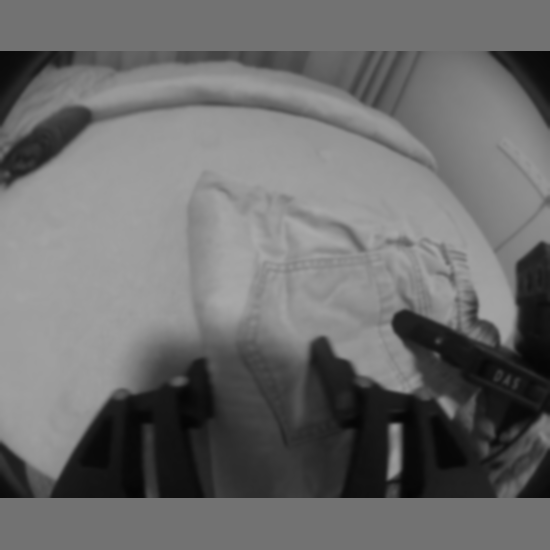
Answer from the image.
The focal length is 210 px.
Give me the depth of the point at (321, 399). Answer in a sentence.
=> From the viewpoint of this photo, the point at (321, 399) is 9.5 cm away.
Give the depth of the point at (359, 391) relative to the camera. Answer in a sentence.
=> The point at (359, 391) sits 6.5 cm from the camera.
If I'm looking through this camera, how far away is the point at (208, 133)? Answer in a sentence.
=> The range from the camera to the point at (208, 133) is 22.2 cm.
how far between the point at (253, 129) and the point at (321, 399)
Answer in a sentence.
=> The Euclidean distance from the point at (253, 129) to the point at (321, 399) measures 33.6 cm.
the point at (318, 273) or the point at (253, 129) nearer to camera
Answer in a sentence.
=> Between the point at (318, 273) and the point at (253, 129), the one that comes first in depth is the point at (318, 273).
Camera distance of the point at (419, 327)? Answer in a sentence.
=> The point at (419, 327) sits 12.1 cm from the camera.
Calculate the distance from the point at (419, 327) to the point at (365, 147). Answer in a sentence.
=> The point at (419, 327) and the point at (365, 147) sit about 41.7 cm from each other.
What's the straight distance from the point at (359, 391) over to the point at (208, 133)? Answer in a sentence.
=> The vector from the point at (359, 391) to the point at (208, 133) has a length of 30.8 cm.
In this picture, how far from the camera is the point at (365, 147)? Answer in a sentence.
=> From the lens, the point at (365, 147) is about 36.6 cm away.
